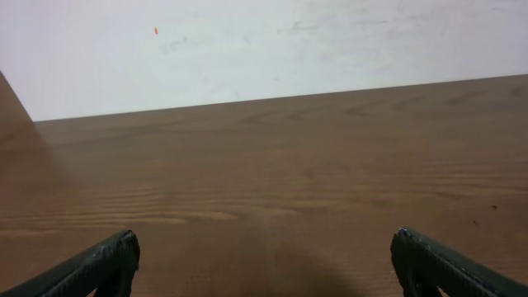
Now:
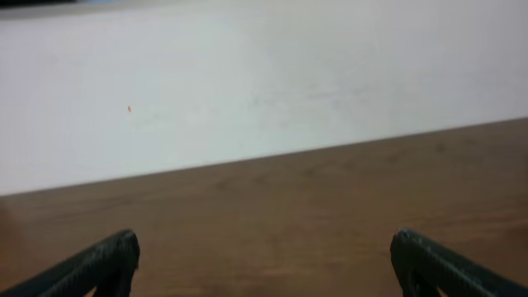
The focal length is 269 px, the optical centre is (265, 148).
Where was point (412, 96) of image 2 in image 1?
[487, 29]
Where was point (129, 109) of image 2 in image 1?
[155, 31]
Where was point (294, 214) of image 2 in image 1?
[333, 150]
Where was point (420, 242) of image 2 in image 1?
on the gripper
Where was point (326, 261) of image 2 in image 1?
[370, 197]
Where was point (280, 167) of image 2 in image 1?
[317, 106]
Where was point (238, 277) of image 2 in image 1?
[267, 206]
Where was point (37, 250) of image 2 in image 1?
[65, 168]
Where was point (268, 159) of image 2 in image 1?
[305, 98]
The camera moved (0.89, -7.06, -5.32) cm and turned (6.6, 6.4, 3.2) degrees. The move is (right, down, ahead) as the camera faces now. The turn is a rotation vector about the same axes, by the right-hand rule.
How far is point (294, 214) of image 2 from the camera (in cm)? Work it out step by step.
Match in image 1: (333, 150)
Lens distortion: small
Corrected for the turn = (333, 150) rotated by (-6.6, -6.4, -3.2) degrees = (303, 178)
Disparity in y = 178 - 214 = -36 px
Pixels from centre = 178 - 148 = 30 px
Depth = (focal length × move down - pixels from centre × move ahead) / disparity = (269 × (-7.06) - 30 × (-5.32)) / (-36) = (-1899.14 - (-159.6)) / (-36) = -1739.54 / (-36) = 48.3 cm
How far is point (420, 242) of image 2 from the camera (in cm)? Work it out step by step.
Match in image 1: it moves with the camera, so can't triangulate
Estimated depth ≈ 8.1 cm
